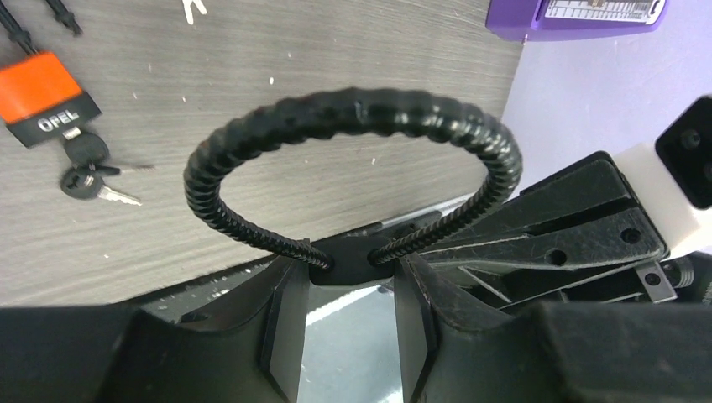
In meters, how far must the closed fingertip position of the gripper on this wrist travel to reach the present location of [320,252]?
0.018

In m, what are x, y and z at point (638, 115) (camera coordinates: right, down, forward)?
(0.463, -0.142, 0.588)

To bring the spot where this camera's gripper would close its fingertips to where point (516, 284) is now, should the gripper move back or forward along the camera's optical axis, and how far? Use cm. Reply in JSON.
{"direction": "forward", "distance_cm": 4.7}

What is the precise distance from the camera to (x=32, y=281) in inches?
10.30

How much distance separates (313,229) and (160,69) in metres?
0.245

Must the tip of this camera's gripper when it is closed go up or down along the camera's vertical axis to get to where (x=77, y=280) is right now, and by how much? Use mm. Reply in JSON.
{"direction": "down", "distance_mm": 44}

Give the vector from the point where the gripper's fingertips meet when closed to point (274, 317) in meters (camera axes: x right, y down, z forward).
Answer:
(-0.014, 0.007, -0.071)

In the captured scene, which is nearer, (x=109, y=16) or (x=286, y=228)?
(x=109, y=16)

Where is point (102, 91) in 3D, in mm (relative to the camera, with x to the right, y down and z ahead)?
(-175, -76, 247)

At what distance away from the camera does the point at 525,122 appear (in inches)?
27.92

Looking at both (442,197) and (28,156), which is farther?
(442,197)

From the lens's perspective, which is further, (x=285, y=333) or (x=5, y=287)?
(x=5, y=287)

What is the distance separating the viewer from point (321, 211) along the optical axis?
1.472ft

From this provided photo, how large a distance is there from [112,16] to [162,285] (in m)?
0.225

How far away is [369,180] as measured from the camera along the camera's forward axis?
1.610ft

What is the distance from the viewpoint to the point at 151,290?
33.1cm

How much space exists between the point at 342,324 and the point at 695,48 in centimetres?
67.2

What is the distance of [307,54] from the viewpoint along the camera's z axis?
350mm

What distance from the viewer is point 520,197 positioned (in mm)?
189

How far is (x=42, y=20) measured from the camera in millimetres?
214

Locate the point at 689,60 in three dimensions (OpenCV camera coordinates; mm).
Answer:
(496, -212, 535)

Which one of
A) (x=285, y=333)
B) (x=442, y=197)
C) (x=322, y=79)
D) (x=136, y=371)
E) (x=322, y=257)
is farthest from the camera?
(x=442, y=197)

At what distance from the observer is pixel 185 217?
32.6 cm

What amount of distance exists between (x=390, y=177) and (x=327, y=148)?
0.454ft

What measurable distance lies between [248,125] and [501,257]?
148 millimetres

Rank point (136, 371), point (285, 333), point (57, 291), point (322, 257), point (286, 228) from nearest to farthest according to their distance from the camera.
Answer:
point (136, 371) → point (285, 333) → point (322, 257) → point (57, 291) → point (286, 228)

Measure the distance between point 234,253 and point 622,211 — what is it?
33.4 cm
